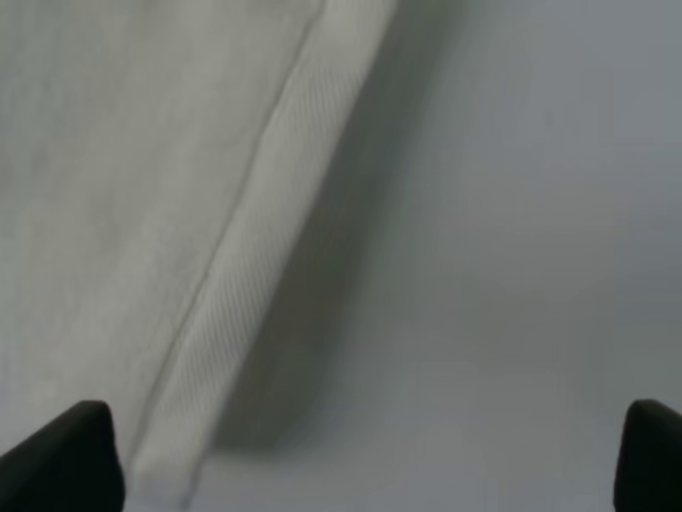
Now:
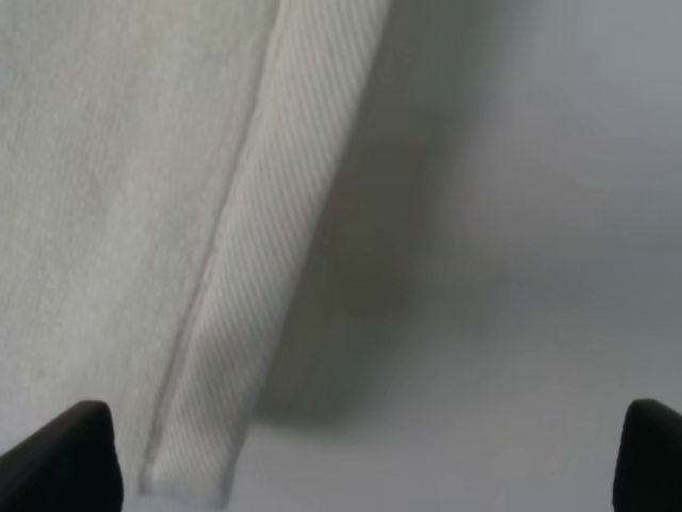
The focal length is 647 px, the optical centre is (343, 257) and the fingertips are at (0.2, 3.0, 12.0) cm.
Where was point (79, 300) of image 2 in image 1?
[89, 316]
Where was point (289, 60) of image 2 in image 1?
[275, 150]
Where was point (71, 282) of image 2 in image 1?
[85, 301]
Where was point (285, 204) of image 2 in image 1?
[266, 246]
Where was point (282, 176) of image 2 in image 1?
[266, 226]
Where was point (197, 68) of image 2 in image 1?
[208, 151]
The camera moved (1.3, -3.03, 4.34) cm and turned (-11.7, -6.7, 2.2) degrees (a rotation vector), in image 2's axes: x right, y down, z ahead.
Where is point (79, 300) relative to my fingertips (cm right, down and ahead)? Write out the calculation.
Match in image 1: (89, 316)
Lens distortion: small
Without the rotation = (89, 316) rotated by (11.7, 6.7, -2.2) degrees = (173, 192)
Disparity in y = 192 - 300 = -108 px
Pixels from centre = 192 - 257 = -65 px
Depth = (focal length × move down - pixels from centre × move ahead) / disparity = (647 × (-3.03) - (-65) × 4.34) / (-108) = (-1960.41 - (-282.1)) / (-108) = -1678.31 / (-108) = 15.5 cm
Right of the camera = (x - centre x) × depth / focal length = (79 - 343) × 15.5 / 647 = -6.3 cm
Down from the camera = (y - centre y) × depth / focal length = (300 - 257) × 15.5 / 647 = 1.0 cm
From the fingertips = (right, down, depth) - fingertips = (-6.3, 1.0, 15.5) - (0.2, 3.0, 12.0) = (-6.5, -2.0, 3.5) cm
Between the fingers? no
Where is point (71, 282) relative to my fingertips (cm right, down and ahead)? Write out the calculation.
Match in image 1: (85, 301)
Lens distortion: small
Without the rotation = (85, 301) rotated by (11.7, 6.7, -2.2) degrees = (167, 177)
Disparity in y = 177 - 282 = -105 px
Pixels from centre = 177 - 257 = -80 px
Depth = (focal length × move down - pixels from centre × move ahead) / disparity = (647 × (-3.03) - (-80) × 4.34) / (-105) = (-1960.41 - (-347.2)) / (-105) = -1613.21 / (-105) = 15.4 cm
Right of the camera = (x - centre x) × depth / focal length = (71 - 343) × 15.4 / 647 = -6.5 cm
Down from the camera = (y - centre y) × depth / focal length = (282 - 257) × 15.4 / 647 = 0.6 cm
From the fingertips = (right, down, depth) - fingertips = (-6.5, 0.6, 15.4) - (0.2, 3.0, 12.0) = (-6.7, -2.4, 3.4) cm
Between the fingers? no
